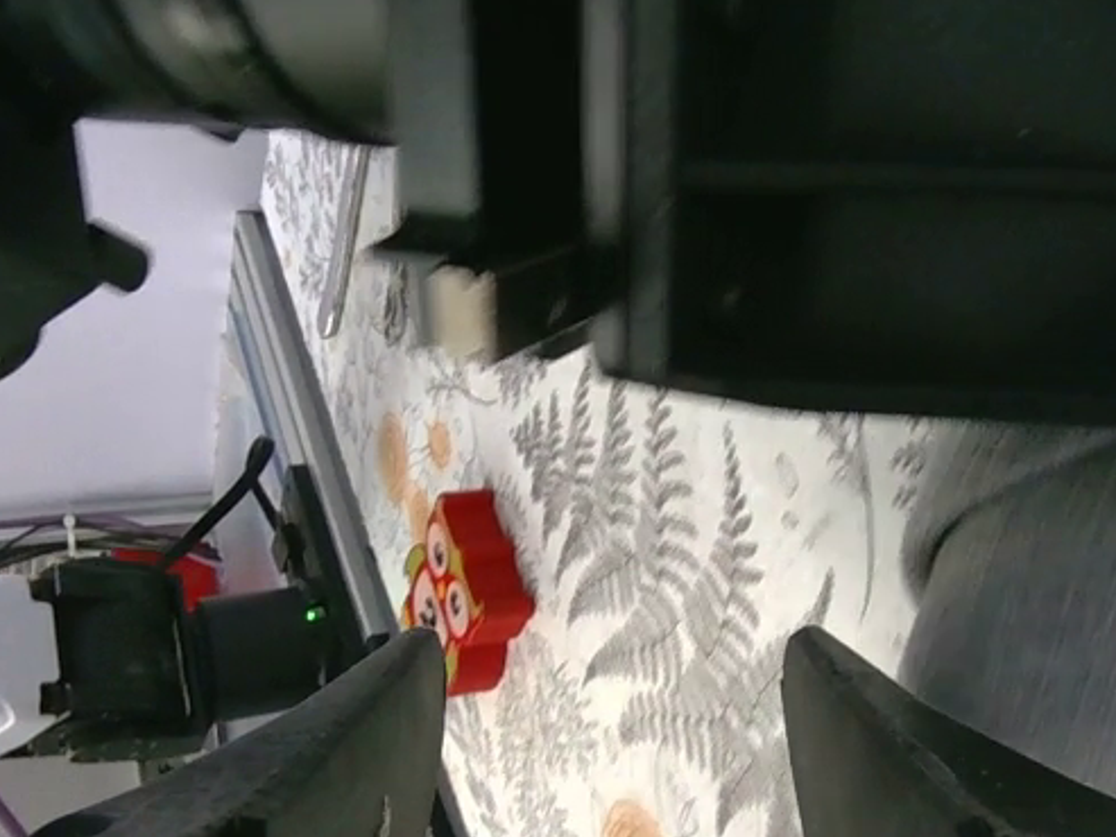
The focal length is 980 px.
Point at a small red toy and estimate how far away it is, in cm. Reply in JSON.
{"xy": [471, 602], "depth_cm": 30.5}
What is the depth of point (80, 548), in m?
0.745
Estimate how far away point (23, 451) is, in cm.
70.7
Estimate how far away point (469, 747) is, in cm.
36.8
